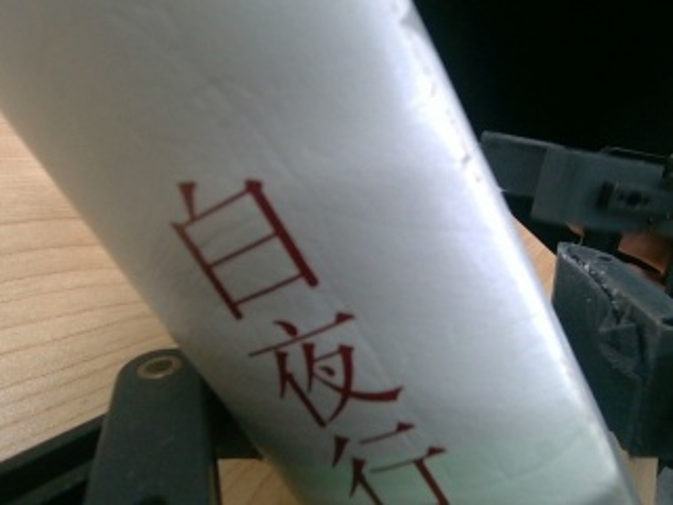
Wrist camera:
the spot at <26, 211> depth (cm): 17.9
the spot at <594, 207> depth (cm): 14.0
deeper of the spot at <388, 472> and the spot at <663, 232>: spot at <663, 232>
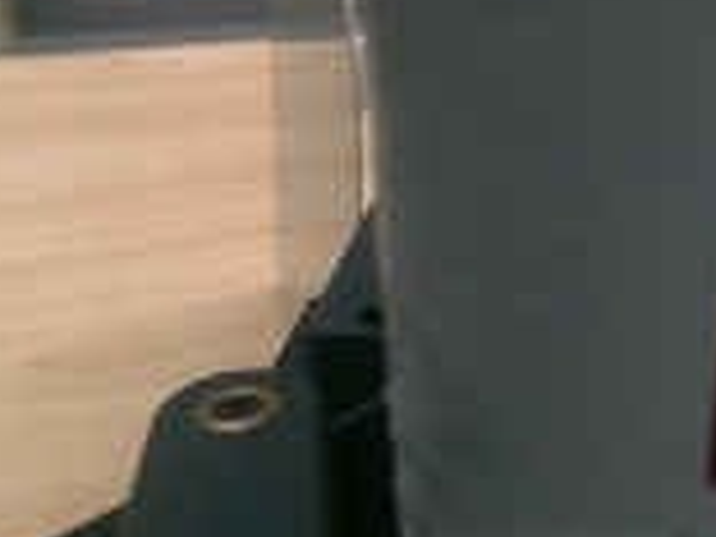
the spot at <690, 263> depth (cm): 5.3
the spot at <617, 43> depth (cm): 4.7
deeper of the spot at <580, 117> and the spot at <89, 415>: spot at <89, 415>
